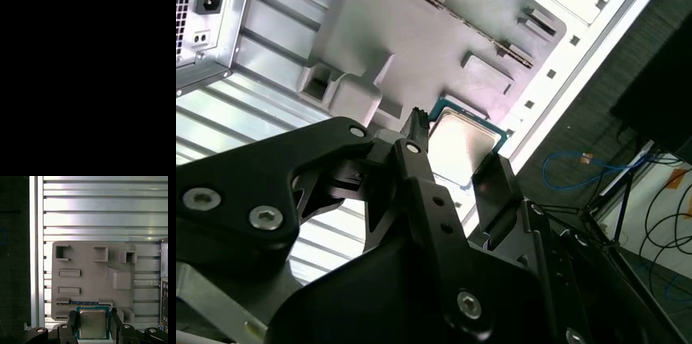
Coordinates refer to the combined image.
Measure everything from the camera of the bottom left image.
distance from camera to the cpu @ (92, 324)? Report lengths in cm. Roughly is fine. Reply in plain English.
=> In camera coordinates, the cpu @ (92, 324) has a depth of 15 centimeters.
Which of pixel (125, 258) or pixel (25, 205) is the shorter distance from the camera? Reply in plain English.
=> Out of pixel (125, 258) and pixel (25, 205), closest to the camera is pixel (125, 258).
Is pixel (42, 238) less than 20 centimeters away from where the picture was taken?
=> no
